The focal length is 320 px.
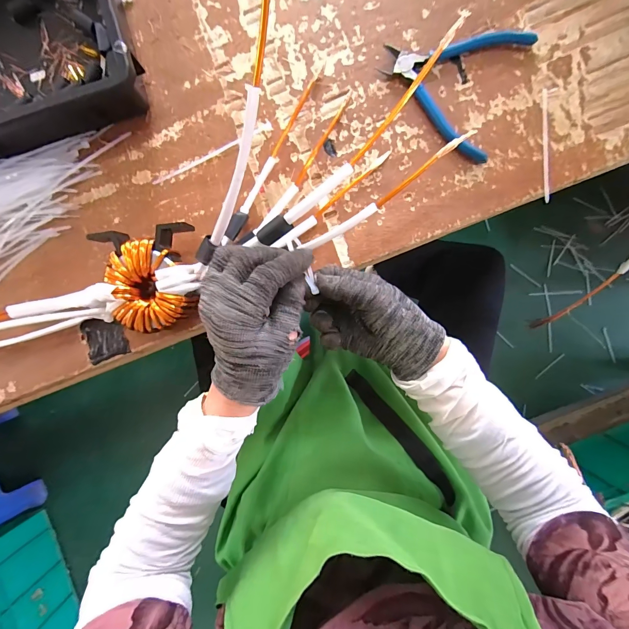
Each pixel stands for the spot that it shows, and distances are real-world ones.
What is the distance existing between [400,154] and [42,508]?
61.92 inches

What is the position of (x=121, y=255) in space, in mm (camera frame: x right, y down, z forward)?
(-188, -58, 314)

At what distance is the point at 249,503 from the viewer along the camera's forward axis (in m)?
0.403

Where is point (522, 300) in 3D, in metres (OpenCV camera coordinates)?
(0.669, -0.046, 1.034)

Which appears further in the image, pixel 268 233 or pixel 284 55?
pixel 284 55

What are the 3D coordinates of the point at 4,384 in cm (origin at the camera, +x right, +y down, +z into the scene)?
(-36.0, 8.2, 37.3)

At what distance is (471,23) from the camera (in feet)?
1.070

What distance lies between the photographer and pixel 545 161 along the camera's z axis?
32.4cm

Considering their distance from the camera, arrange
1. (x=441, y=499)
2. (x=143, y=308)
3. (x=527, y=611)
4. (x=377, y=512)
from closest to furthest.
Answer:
(x=527, y=611) < (x=377, y=512) < (x=143, y=308) < (x=441, y=499)

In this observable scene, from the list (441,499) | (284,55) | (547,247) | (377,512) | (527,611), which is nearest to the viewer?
(527,611)

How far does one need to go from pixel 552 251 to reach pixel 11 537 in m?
1.903

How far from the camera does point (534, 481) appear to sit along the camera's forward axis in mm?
290

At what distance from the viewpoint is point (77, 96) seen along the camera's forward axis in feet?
0.982

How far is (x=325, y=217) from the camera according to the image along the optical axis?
0.345m

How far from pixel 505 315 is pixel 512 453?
2.928 feet

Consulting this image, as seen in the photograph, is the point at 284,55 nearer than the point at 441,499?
Yes

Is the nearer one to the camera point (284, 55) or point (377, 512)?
point (377, 512)

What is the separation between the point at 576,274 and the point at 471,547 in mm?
1067

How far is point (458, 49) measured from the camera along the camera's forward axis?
0.328 m

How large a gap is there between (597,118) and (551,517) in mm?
384

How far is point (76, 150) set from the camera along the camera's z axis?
361 millimetres

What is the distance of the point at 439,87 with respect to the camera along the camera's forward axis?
334 millimetres

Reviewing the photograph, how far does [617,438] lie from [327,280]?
990 mm
